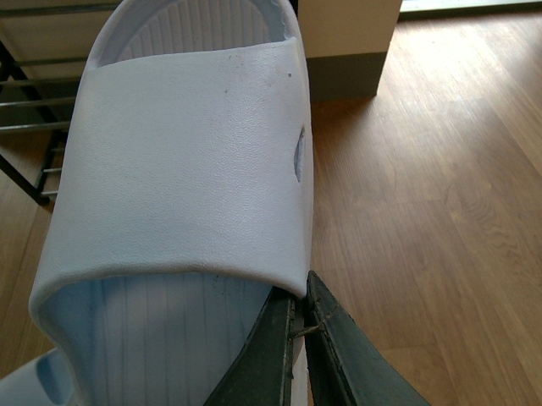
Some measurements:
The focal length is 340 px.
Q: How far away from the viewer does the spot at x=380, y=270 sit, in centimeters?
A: 55.5
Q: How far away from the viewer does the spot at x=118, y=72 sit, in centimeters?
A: 10.5
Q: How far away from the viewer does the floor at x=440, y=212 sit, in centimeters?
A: 61.2
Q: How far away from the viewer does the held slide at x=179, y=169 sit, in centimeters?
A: 8.4
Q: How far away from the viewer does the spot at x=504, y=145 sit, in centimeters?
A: 70.0
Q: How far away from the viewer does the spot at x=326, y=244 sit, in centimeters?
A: 57.5
